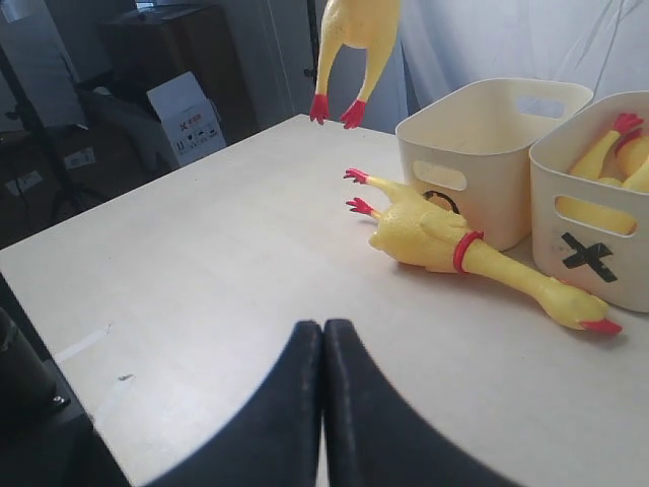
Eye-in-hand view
How far is the point at (127, 252) beyond the point at (524, 272) as seen from the camera in inches? Leave out the unit. 10.6
How far is the point at (475, 42) beyond the point at (346, 193) as seen from the camera in inches? Leave out the unit. 5.8
How far is the point at (88, 25) beyond the point at (549, 78) as seen from the camera in inches? Leave out the unit. 54.2
Calculate the distance from the point at (127, 252) to the point at (524, 272). (Unit: inches) Leave out the unit. 23.2
depth of the point at (603, 425)
(Unit: inches) Leave out the unit. 16.3
Give an estimate of the distance between the point at (603, 425) and the point at (88, 25). (Unit: inches) Leave out the unit. 97.2
